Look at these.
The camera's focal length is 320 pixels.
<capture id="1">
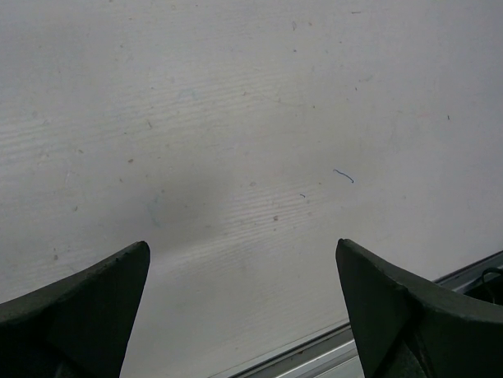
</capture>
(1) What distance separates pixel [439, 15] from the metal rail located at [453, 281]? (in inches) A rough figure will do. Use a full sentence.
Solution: The real-world distance between pixel [439, 15] and the metal rail located at [453, 281] is approximately 11 in.
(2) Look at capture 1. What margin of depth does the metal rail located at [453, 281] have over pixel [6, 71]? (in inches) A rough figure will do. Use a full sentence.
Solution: The depth of the metal rail located at [453, 281] minus the depth of pixel [6, 71] comes out to 5 in.
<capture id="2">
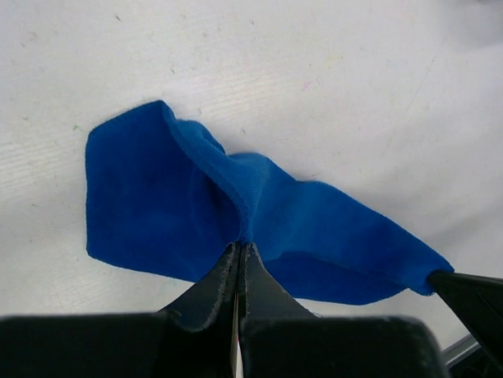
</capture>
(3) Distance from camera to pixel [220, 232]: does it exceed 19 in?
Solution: no
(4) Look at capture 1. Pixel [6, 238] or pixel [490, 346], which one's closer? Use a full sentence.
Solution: Of pixel [490, 346] and pixel [6, 238], the camera is closer to pixel [490, 346].
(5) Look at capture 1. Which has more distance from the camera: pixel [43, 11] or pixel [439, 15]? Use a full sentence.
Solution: Between pixel [439, 15] and pixel [43, 11], the one lying at greater depth is pixel [439, 15].
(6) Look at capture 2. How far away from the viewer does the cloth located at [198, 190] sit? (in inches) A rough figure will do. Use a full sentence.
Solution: The camera sees the cloth located at [198, 190] at a depth of 11 in.
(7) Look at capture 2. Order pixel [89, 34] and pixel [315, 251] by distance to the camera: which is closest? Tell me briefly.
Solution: Depth-wise, of pixel [89, 34] and pixel [315, 251], the nearer is pixel [89, 34].
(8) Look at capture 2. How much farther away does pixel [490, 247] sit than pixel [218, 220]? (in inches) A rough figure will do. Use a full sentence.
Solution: How much farther pixel [490, 247] is than pixel [218, 220] from the camera: 5 in.
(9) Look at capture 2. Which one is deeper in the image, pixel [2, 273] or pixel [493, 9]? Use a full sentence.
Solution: Between pixel [493, 9] and pixel [2, 273], the greater distance from the camera belongs to pixel [493, 9].
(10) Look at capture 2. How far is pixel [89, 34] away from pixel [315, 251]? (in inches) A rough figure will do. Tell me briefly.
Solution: The straight-line distance between pixel [89, 34] and pixel [315, 251] is 10 in.
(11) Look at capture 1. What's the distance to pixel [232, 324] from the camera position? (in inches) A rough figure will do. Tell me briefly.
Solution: The camera's distance to pixel [232, 324] comes out to 10 in.
